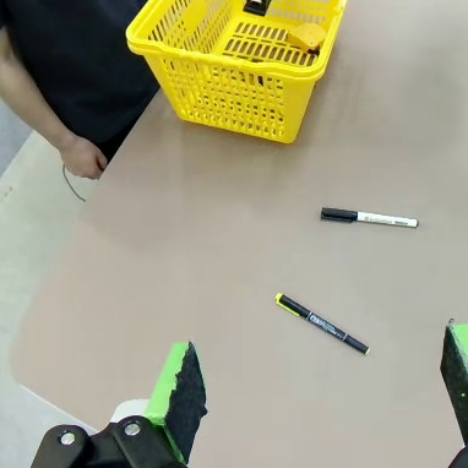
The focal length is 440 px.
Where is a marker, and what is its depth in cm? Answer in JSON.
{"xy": [368, 218], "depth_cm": 60.7}
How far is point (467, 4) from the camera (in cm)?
88.1
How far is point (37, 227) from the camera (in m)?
1.565
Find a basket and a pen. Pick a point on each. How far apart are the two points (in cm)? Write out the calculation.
Basket: at (232, 94), depth ≈ 56.9 cm
Pen: at (322, 324), depth ≈ 53.5 cm
Offset in the image plane ≈ 31.5 cm
Depth offset = 56.9 - 53.5 = 3.4 cm
Straight-line distance = √(offset in the image plane² + depth offset²) = √(31.5² + 3.4²) = 31.7 cm
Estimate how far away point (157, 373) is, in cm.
50.3
